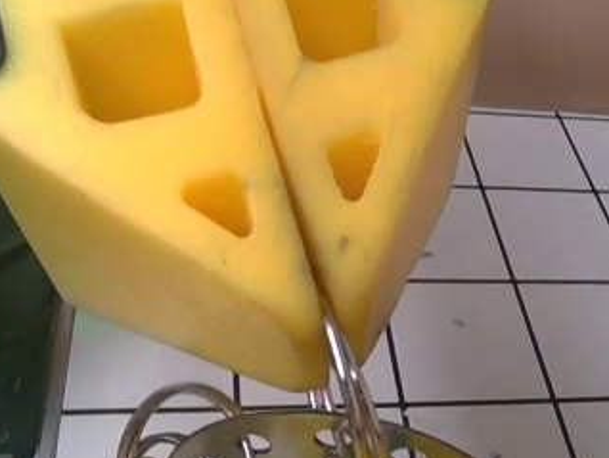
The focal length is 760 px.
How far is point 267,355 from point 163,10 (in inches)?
1.28

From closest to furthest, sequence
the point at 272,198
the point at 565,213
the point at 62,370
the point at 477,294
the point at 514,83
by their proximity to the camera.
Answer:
the point at 272,198 → the point at 62,370 → the point at 477,294 → the point at 565,213 → the point at 514,83

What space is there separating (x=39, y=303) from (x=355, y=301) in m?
0.400

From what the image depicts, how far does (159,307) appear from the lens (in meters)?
0.075

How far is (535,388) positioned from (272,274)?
0.448 m

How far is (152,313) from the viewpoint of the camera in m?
0.077

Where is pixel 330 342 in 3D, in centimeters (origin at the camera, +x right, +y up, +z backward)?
(0.2, -1.0, -6.6)

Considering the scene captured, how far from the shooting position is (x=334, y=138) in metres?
0.067

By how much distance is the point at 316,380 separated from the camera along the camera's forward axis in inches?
2.85

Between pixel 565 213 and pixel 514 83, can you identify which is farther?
pixel 514 83

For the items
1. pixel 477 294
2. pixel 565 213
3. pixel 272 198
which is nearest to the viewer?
pixel 272 198

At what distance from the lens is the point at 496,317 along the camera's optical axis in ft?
1.679

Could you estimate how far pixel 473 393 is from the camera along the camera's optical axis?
1.524 ft

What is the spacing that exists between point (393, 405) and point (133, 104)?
400 mm

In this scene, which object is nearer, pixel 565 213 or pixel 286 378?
pixel 286 378

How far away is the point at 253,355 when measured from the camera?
0.073 m

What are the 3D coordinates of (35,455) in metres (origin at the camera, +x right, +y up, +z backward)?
(-0.144, -0.122, -0.407)

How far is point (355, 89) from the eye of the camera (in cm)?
6.8

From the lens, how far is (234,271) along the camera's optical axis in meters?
0.063

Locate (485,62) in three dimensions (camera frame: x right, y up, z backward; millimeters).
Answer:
(174, 159, -727)

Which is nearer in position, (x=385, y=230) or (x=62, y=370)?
(x=385, y=230)

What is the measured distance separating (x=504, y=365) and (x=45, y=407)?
0.925 feet
